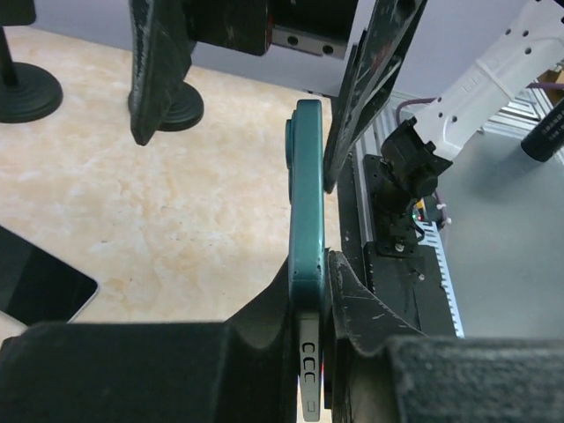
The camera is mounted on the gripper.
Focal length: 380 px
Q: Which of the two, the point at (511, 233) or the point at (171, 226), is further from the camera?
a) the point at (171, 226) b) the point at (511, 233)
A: b
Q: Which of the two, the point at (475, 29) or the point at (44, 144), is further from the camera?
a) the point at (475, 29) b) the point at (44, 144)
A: a
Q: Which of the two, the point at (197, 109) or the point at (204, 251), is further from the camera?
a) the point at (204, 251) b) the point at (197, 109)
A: b
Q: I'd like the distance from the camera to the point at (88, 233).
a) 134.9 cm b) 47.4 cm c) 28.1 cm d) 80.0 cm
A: b
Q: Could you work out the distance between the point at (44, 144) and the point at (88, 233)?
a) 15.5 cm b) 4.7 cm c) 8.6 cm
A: a
